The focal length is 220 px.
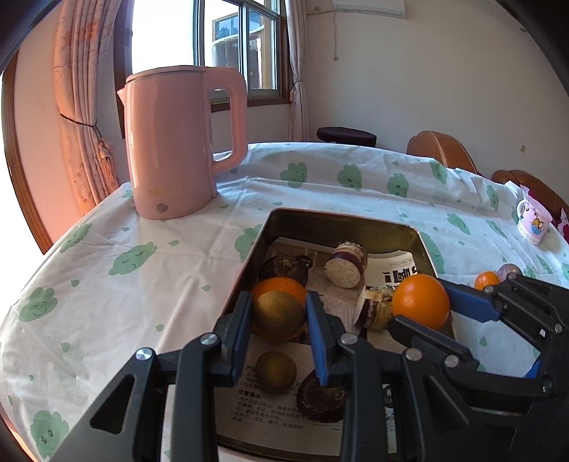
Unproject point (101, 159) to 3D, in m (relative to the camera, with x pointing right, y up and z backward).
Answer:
(-0.638, 0.304, -0.546)

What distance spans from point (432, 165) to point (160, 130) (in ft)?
1.585

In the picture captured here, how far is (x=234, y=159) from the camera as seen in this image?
30.8 centimetres

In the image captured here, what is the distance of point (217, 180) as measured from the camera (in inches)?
14.53

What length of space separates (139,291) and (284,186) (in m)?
0.255

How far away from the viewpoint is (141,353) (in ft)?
0.207

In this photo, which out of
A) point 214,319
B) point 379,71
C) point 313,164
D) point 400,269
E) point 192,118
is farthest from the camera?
point 379,71

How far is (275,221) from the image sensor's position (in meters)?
0.213

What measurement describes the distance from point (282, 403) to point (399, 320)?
0.087 meters

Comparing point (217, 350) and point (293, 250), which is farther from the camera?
point (293, 250)

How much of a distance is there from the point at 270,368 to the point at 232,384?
0.165 feet

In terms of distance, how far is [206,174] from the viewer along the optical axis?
29.7 cm

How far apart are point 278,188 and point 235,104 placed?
14.5 cm

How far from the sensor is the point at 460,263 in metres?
0.202

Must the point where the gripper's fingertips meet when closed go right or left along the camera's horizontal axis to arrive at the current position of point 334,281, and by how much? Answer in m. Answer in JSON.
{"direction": "right", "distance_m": 0.050}

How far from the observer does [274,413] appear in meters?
0.104

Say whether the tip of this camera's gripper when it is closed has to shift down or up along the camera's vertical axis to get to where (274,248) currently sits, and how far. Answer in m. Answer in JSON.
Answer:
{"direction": "up", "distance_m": 0.030}

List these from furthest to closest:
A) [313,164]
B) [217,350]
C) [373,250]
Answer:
[313,164], [373,250], [217,350]

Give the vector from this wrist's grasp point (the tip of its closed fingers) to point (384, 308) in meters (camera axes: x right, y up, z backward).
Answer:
(0.074, -0.010, -0.003)

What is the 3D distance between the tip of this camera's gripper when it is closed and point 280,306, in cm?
2.6

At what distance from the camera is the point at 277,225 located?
21.9cm

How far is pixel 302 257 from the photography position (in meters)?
0.216

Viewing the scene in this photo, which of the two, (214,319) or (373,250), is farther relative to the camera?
(373,250)

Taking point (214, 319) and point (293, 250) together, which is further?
point (293, 250)

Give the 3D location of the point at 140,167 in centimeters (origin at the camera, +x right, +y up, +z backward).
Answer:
(-18.8, 10.3, -24.1)

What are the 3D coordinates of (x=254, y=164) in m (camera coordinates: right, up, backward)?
(-0.041, 0.137, -0.358)

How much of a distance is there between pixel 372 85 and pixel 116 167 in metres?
2.414
